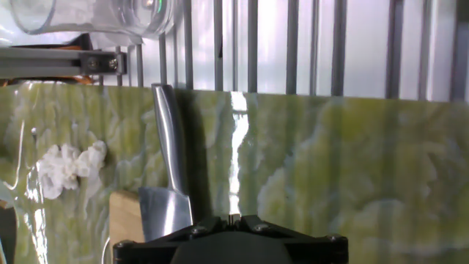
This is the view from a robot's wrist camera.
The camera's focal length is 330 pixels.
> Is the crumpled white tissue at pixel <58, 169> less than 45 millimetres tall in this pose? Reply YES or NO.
YES
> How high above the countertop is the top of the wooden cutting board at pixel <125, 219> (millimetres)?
It reaches 19 millimetres.
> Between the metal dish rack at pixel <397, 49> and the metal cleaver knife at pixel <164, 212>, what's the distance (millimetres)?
roughly 277 millimetres
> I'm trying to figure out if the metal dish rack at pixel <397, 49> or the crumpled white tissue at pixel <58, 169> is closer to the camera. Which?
The metal dish rack, by the look of it.
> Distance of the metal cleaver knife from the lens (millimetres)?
Maybe 367 millimetres.
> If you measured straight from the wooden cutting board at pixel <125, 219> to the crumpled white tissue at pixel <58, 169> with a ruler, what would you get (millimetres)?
161 millimetres
